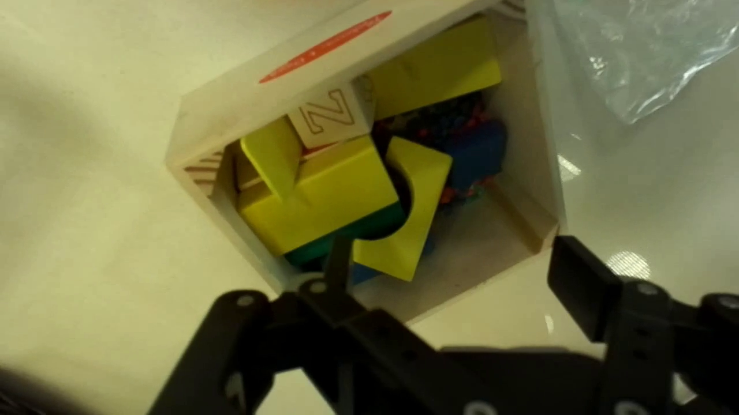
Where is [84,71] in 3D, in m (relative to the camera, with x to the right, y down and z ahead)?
(-0.114, -0.055, 0.167)

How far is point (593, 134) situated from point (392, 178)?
0.460 ft

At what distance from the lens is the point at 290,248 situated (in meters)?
0.177

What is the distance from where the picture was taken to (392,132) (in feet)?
0.667

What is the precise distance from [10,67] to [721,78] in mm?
360

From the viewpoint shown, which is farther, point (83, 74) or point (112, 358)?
point (112, 358)

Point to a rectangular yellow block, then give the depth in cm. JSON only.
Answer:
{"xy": [326, 202], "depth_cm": 16.9}

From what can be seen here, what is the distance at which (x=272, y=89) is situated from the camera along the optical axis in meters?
0.143

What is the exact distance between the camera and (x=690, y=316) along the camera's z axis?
0.373 feet

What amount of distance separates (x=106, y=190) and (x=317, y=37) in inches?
4.74

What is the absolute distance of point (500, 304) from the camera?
1.055ft

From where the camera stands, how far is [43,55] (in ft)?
0.526

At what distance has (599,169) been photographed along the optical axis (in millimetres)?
271

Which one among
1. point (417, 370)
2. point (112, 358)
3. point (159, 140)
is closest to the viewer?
point (417, 370)

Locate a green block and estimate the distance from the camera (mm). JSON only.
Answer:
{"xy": [323, 239], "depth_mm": 186}

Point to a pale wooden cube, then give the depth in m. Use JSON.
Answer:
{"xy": [326, 115], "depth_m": 0.162}

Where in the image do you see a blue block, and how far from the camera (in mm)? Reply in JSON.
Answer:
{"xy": [476, 155], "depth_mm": 207}

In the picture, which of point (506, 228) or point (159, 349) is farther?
point (159, 349)

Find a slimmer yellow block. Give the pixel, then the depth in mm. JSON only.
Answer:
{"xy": [276, 155], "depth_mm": 153}

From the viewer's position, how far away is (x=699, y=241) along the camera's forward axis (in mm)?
344

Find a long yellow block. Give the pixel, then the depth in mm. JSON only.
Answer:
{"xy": [435, 67], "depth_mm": 178}

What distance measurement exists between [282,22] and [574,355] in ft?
0.526

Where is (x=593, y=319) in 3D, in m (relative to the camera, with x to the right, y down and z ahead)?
(0.069, 0.034, 0.132)
